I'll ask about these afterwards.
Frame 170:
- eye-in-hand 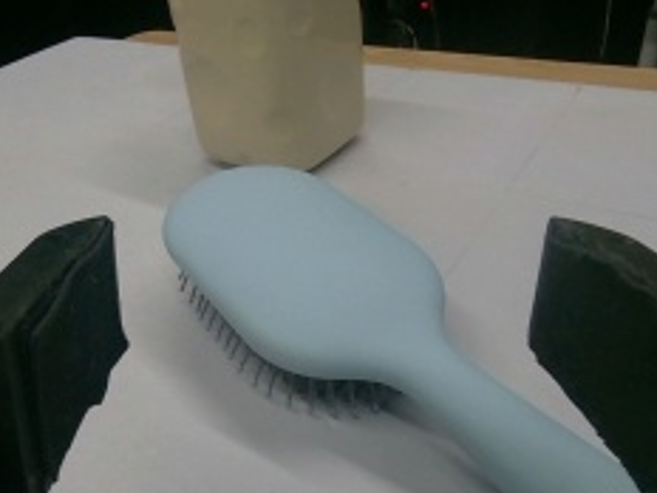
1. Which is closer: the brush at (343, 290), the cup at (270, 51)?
The brush.
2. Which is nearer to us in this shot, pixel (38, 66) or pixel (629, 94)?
Pixel (629, 94).
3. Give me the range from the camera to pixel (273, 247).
0.208 m.
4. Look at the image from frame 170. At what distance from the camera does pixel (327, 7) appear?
0.300 m.
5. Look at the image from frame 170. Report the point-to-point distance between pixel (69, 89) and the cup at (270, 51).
0.291 m.
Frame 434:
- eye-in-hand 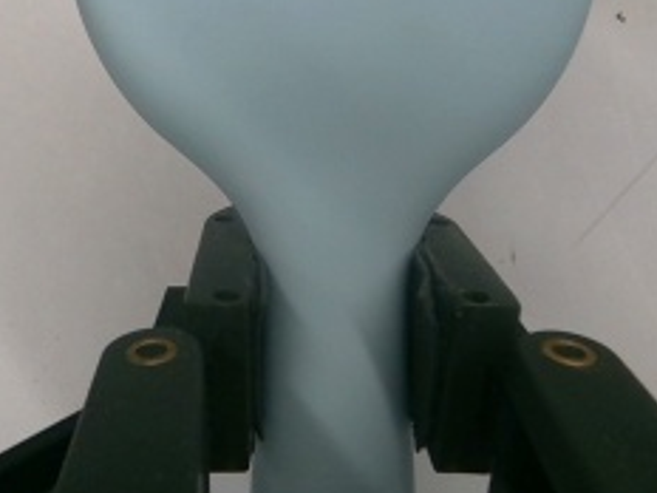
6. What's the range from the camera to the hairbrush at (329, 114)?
0.082 m.
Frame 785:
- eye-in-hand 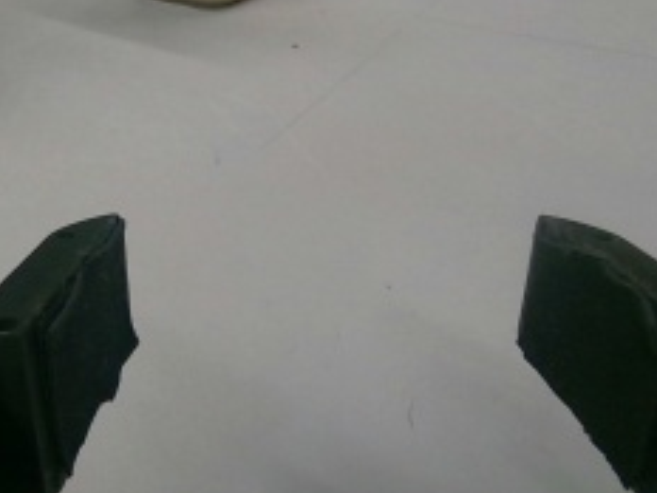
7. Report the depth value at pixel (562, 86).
0.262 m.
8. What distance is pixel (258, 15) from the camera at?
0.330 m.
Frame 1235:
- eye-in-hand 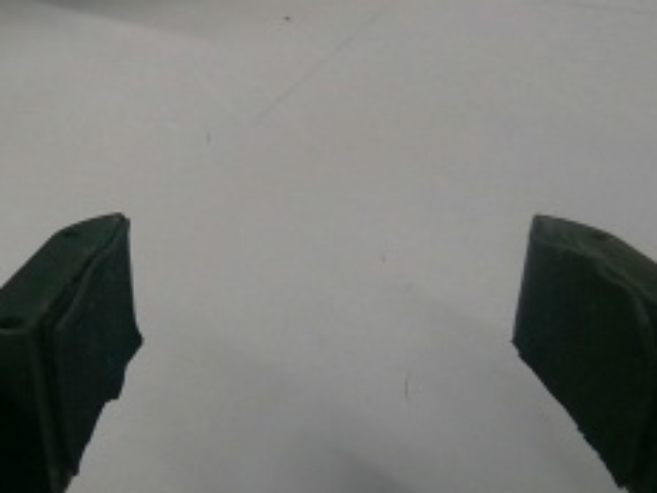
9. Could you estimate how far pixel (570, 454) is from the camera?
0.135 m.
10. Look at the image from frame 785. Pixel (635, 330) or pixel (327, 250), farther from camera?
Pixel (327, 250).
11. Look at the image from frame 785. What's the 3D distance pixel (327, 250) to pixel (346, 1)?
0.196 m.
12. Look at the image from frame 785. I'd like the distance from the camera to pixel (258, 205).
0.213 m.
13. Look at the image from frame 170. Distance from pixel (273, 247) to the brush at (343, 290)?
0.032 m.
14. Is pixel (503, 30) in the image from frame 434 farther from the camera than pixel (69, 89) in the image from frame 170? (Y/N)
N.
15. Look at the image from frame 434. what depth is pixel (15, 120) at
0.181 m.
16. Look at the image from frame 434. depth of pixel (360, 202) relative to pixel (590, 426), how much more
0.025 m.
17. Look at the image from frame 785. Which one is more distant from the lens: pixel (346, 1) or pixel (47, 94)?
Pixel (346, 1).
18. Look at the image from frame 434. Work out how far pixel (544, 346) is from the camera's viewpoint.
0.076 m.
